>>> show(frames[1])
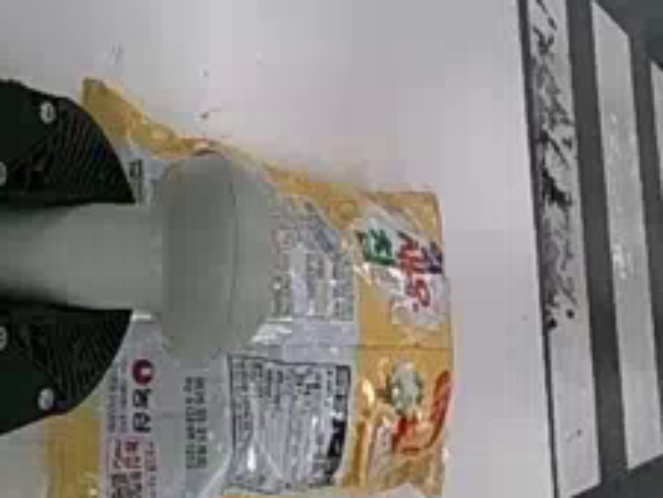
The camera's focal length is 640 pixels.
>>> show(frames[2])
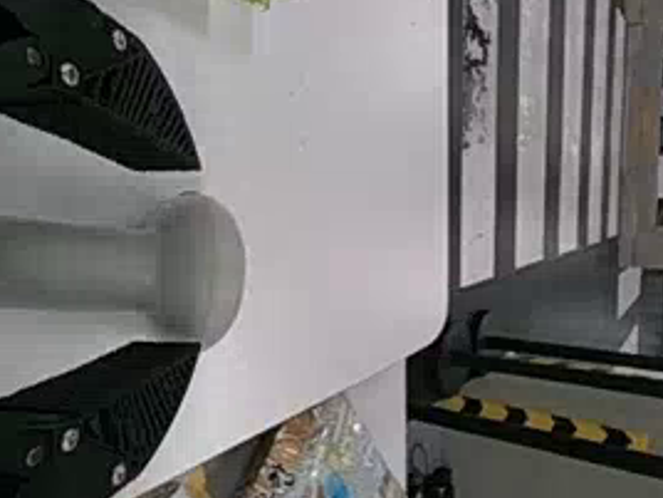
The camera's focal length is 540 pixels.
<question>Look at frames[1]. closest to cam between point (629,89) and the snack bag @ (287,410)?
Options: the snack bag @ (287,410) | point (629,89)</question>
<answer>the snack bag @ (287,410)</answer>
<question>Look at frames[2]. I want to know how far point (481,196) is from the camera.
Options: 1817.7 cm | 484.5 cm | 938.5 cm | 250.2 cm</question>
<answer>250.2 cm</answer>
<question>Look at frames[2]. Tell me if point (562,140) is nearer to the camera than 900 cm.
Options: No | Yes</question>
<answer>Yes</answer>
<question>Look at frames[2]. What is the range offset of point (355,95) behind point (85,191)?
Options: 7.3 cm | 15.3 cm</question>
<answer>15.3 cm</answer>
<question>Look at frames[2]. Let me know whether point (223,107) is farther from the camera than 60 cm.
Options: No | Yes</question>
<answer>No</answer>
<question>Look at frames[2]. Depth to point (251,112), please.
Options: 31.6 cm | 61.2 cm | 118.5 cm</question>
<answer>31.6 cm</answer>
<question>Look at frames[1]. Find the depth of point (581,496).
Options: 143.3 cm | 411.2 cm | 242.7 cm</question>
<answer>242.7 cm</answer>
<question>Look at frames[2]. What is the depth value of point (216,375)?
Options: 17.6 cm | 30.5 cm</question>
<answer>30.5 cm</answer>
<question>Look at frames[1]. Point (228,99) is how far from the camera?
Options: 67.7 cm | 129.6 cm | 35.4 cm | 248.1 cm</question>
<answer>35.4 cm</answer>
